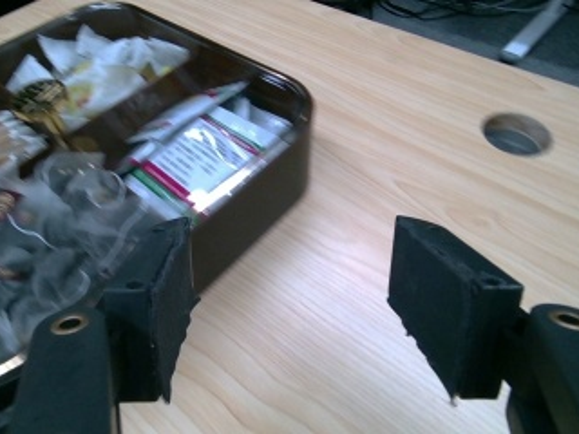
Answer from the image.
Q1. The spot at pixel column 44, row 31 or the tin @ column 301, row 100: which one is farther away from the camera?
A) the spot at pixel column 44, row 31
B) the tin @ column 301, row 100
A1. A

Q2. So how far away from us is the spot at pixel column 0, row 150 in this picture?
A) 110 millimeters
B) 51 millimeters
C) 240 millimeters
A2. C

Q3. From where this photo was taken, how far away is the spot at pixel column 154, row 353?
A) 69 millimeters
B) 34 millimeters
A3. A

